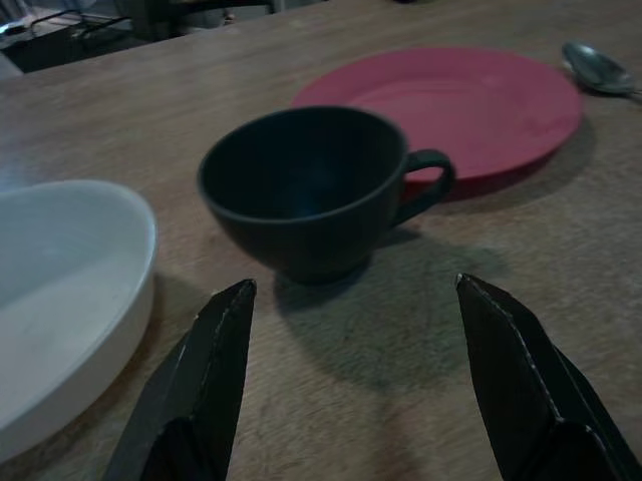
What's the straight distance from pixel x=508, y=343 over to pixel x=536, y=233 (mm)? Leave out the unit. 158
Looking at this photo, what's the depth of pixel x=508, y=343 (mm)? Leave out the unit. 82
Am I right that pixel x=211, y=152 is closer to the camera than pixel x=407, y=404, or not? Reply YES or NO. NO.
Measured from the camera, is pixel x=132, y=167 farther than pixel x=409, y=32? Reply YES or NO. NO.
